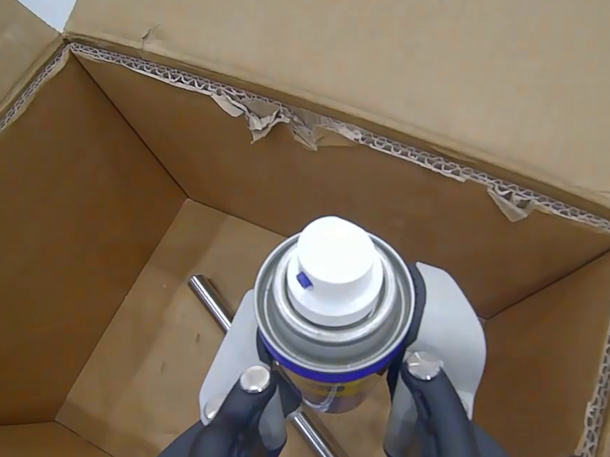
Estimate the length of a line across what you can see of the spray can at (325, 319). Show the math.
Real span ≈ 4.2 cm
Opposite edges: (273, 357), (404, 264)
Span in the image = √((404 − 273)² + (357 − 264)²) = 161 px
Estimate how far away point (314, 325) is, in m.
0.08
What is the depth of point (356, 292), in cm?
7.6
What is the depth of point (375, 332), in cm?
8.3
